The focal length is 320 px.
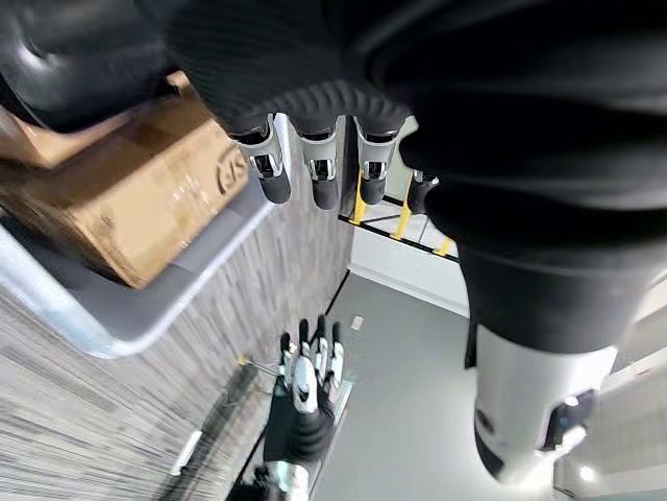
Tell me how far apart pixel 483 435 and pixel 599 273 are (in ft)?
0.189

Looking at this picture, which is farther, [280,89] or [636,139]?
[280,89]

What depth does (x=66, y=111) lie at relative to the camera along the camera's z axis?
26.5 cm

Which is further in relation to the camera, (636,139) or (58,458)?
(58,458)

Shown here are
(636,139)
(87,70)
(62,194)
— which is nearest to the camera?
(636,139)

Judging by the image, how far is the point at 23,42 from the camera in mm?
223

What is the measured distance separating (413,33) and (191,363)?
1.435m

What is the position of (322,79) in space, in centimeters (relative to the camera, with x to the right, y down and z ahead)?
(-0.4, -4.2, 7.2)

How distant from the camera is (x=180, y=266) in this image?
1.430 feet

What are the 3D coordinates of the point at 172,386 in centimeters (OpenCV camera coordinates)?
(-63.1, 44.0, 122.8)

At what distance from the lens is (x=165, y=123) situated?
1.246 feet

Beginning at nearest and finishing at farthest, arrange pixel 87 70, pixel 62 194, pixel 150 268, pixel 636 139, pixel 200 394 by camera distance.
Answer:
pixel 636 139 < pixel 87 70 < pixel 62 194 < pixel 150 268 < pixel 200 394

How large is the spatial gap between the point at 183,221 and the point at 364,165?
0.342 meters

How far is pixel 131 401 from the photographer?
1.043m

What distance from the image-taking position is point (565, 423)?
2.83 inches

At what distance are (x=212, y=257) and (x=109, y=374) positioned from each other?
736mm

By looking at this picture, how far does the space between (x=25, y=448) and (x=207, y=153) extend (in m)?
0.867

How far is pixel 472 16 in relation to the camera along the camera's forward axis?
45 mm

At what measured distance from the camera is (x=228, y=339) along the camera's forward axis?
1.502 m

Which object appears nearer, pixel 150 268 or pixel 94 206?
pixel 94 206

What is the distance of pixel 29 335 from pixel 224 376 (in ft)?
3.295

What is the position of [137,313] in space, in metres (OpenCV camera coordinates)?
(-0.247, 0.054, 0.397)

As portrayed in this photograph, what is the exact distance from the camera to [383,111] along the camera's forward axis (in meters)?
0.091
